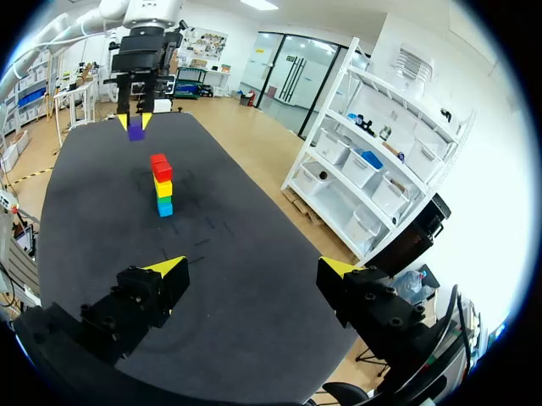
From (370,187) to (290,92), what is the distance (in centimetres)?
282.8

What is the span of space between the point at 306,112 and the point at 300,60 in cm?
117.5

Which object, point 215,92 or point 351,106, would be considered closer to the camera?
point 351,106

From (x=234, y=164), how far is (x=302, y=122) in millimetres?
3184

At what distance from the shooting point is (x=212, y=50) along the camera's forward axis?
9.251ft

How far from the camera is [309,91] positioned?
2.949 meters

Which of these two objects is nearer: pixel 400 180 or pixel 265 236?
pixel 265 236

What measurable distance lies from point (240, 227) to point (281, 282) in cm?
16.5

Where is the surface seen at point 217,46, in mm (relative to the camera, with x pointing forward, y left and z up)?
(2807, 926, 3296)

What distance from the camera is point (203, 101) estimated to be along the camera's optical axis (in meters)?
3.337

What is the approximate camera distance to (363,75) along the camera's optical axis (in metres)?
1.004

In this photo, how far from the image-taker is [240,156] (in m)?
2.113

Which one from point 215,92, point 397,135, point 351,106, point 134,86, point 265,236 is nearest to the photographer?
point 265,236

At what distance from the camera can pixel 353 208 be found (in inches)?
68.73

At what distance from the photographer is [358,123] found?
1325 mm

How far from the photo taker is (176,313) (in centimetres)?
23.6

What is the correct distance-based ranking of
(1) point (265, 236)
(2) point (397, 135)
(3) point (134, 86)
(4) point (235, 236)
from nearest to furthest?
(4) point (235, 236) < (1) point (265, 236) < (2) point (397, 135) < (3) point (134, 86)

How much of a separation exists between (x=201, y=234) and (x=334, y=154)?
4.397ft

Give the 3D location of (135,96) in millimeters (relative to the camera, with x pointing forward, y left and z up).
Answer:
(2399, 2357, 1934)

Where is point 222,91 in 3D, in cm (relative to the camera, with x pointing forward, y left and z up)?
(381.6, 91.9, 260.9)

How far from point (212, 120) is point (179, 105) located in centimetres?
87.1

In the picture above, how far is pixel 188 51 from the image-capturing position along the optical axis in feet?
8.359

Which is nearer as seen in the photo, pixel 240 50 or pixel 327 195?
pixel 327 195
